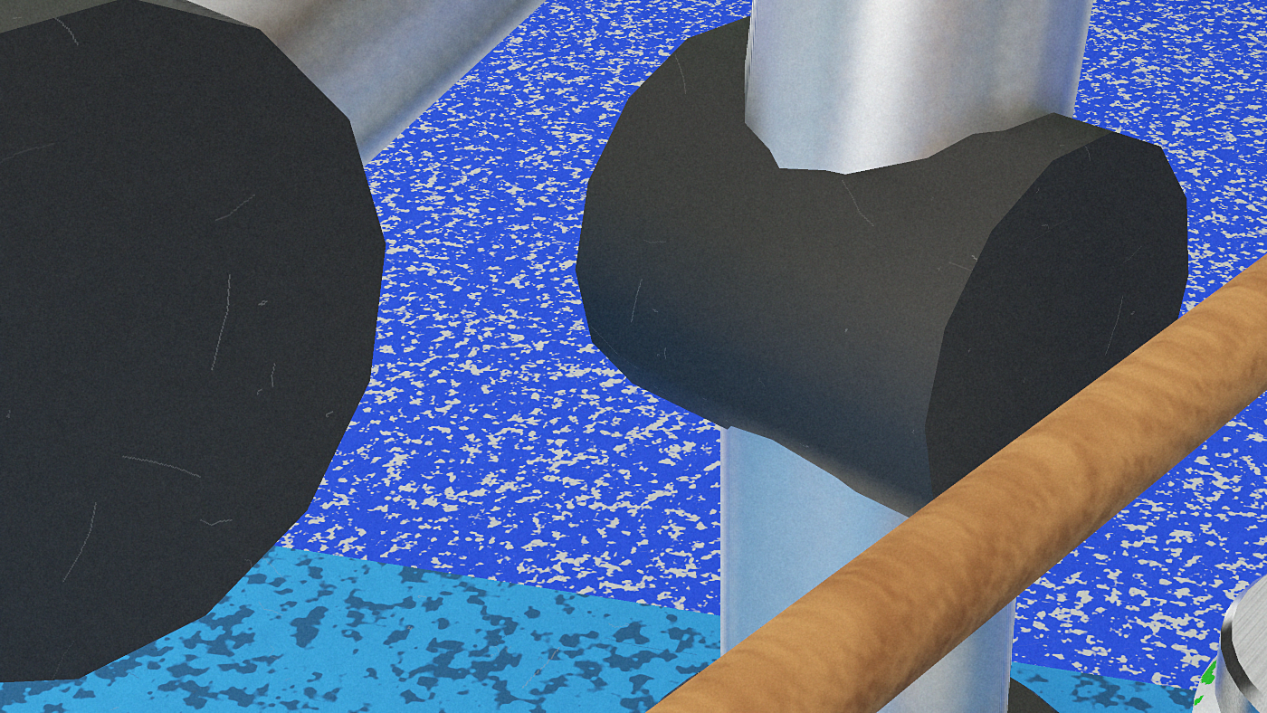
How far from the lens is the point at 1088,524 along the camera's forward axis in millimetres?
194

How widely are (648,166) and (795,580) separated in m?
0.10

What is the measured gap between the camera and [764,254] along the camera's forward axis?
1.510 ft

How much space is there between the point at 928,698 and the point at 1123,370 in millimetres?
318

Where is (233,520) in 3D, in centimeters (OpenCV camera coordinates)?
(-5.7, 2.3, 31.0)

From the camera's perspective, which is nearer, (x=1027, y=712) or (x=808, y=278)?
(x=808, y=278)

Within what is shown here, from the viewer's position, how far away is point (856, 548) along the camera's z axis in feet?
1.62

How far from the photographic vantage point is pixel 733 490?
511 millimetres

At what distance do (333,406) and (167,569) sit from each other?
0.109 feet

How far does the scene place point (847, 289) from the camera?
1.463 feet

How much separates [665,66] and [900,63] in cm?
7.1

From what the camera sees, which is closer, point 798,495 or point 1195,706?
point 1195,706

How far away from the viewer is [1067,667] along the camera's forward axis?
6.036ft

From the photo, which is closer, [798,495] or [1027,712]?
[798,495]

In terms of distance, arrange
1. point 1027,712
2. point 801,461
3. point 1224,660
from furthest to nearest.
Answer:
point 1027,712, point 801,461, point 1224,660

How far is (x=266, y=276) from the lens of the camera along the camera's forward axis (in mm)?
299

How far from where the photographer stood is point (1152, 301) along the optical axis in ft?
1.60

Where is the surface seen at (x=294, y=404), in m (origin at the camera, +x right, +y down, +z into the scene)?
(-0.048, 0.007, 0.311)

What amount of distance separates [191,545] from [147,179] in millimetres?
56

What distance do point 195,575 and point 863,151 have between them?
0.20 metres

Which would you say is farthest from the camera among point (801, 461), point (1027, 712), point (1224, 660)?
point (1027, 712)

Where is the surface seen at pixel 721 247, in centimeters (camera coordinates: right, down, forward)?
(1.9, -2.3, 46.8)

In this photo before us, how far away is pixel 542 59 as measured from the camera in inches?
122.09
